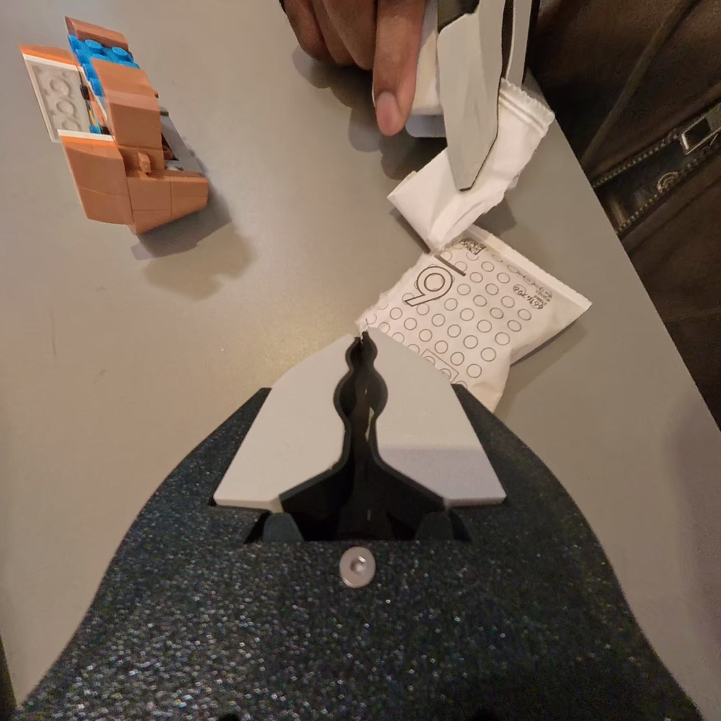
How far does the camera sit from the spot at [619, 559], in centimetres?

12.7 cm

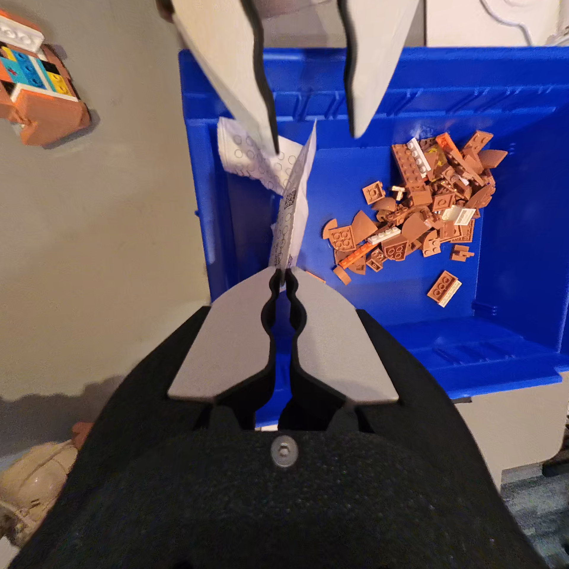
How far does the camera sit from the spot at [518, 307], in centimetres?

23.0 cm

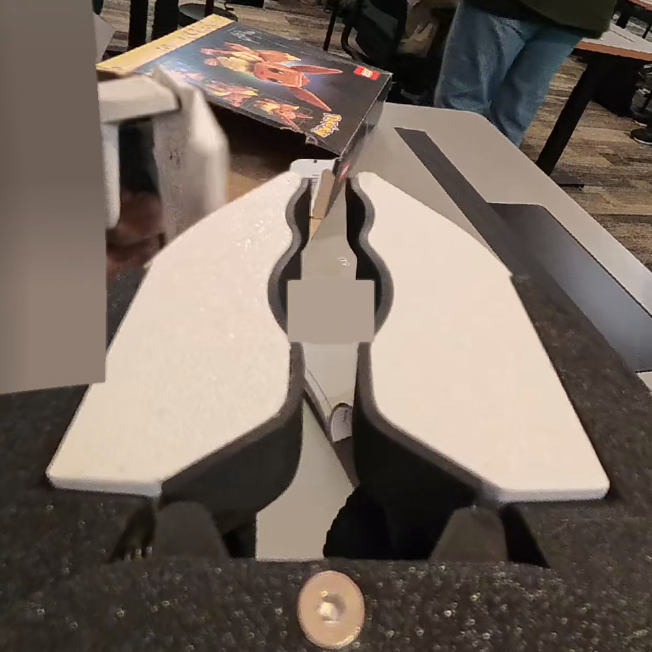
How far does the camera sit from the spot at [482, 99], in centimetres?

146.7 cm

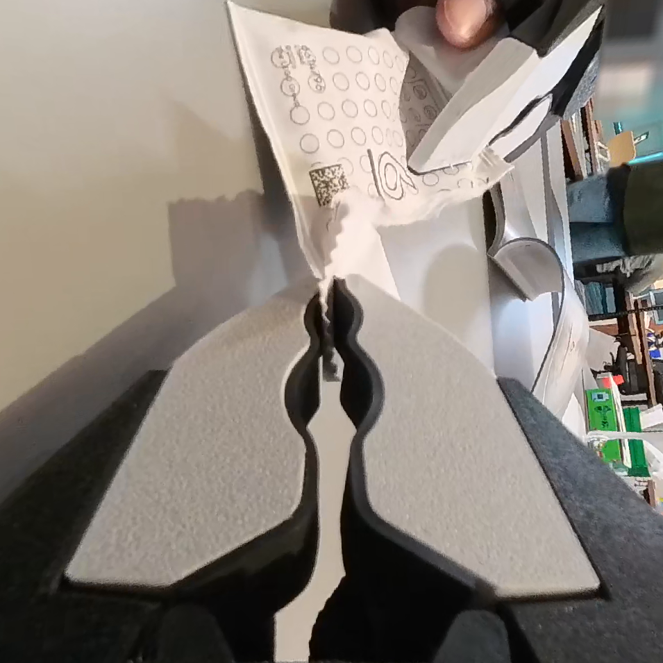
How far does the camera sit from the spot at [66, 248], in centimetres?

10.7 cm

